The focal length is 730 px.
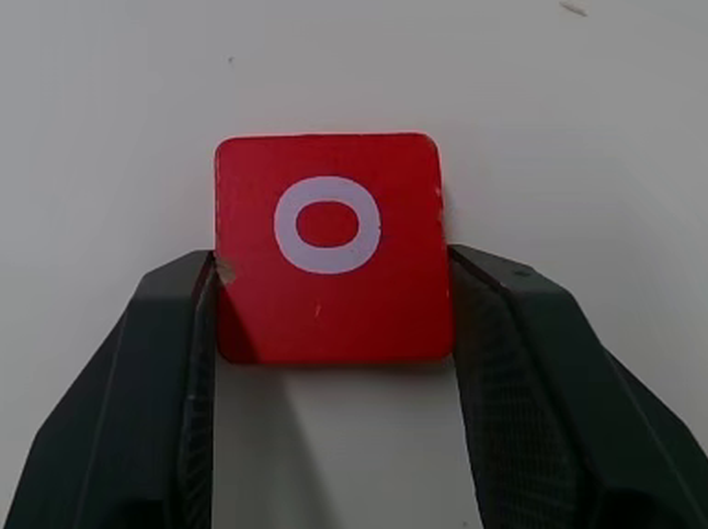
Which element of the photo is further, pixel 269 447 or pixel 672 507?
pixel 269 447

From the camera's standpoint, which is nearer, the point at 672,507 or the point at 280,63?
the point at 672,507

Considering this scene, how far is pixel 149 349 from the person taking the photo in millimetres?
70

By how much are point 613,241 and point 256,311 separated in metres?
0.055

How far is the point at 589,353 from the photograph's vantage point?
74mm

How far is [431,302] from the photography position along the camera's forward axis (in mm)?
94

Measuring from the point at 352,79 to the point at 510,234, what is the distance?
1.33 inches

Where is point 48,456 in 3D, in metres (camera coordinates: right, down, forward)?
(-0.026, 0.017, 0.061)

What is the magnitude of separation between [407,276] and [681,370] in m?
0.044

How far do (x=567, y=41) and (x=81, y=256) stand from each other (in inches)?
3.23

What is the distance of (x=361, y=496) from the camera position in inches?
3.97

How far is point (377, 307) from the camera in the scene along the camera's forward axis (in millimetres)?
93

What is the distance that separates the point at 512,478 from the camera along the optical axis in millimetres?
79

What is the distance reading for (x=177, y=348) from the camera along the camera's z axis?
7.1cm

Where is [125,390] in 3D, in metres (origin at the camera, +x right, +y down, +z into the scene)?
(-0.021, 0.012, 0.066)

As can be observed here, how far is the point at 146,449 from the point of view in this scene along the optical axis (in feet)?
0.203

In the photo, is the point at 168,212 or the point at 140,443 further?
the point at 168,212

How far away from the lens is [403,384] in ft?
0.349

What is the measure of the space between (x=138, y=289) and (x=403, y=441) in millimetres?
44

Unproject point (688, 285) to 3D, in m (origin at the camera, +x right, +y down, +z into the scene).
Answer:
(0.048, 0.003, 0.112)
